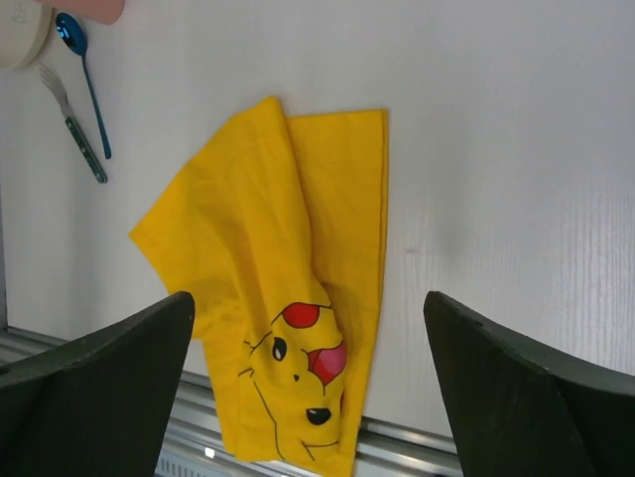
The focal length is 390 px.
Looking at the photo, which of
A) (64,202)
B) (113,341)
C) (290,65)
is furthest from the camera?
(64,202)

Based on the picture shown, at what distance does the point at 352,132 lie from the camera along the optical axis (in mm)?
374

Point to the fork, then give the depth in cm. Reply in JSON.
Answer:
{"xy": [74, 124], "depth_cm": 55.6}

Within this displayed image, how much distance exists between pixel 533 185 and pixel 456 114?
0.283ft

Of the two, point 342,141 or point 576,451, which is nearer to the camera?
point 576,451

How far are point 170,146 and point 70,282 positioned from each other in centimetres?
29.0

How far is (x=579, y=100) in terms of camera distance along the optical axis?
29.3cm

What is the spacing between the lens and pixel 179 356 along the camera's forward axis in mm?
131

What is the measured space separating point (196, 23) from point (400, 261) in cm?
36.2

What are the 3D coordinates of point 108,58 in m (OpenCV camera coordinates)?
(-0.284, -0.250, 0.523)

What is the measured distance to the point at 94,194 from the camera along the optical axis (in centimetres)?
55.2

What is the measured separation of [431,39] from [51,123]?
22.23 inches

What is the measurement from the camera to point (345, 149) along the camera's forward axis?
0.378m

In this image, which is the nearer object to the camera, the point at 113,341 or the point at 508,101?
the point at 113,341

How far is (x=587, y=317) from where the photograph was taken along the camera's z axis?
0.300 m

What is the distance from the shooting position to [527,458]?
0.257 ft

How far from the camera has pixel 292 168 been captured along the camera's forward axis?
393 millimetres

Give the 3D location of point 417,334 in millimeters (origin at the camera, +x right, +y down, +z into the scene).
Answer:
(93, 86, 360)
